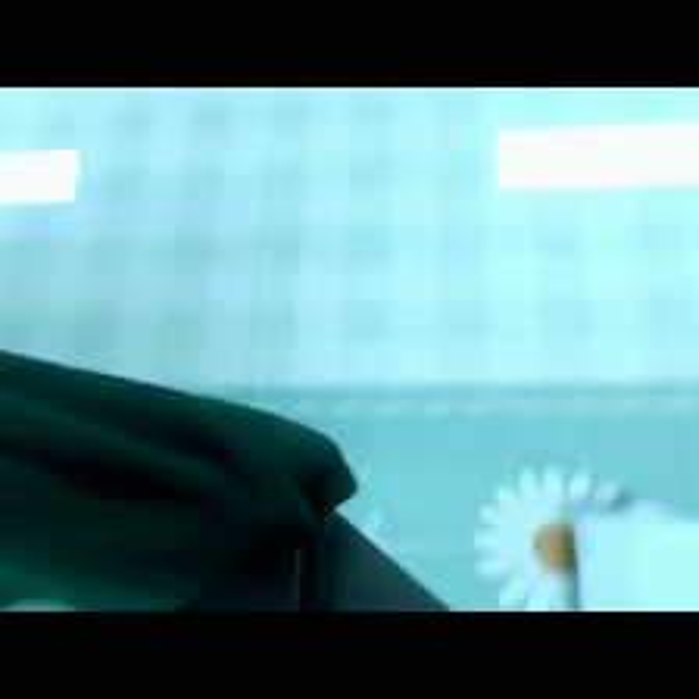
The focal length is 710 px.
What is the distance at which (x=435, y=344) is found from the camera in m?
0.574

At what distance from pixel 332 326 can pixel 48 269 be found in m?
0.266

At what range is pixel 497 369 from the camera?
0.559m

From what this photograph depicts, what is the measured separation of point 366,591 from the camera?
140mm

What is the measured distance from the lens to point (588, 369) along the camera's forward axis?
1.803ft

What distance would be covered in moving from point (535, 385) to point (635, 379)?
0.074 meters

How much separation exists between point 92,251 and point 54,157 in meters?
0.111

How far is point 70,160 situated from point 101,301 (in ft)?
0.509

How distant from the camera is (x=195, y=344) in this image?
604mm

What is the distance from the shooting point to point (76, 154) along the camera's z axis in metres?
0.686

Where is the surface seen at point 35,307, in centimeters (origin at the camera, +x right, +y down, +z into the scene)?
(-23.7, -7.2, 63.5)

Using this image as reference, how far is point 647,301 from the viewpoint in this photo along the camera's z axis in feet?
1.844

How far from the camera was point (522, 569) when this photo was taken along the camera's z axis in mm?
517

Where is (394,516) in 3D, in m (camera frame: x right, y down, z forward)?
(0.068, 0.095, 0.532)

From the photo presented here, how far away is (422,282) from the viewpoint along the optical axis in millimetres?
595

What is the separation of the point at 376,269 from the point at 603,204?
19.5 centimetres

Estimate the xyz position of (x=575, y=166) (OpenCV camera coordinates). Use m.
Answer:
(0.229, -0.187, 0.603)
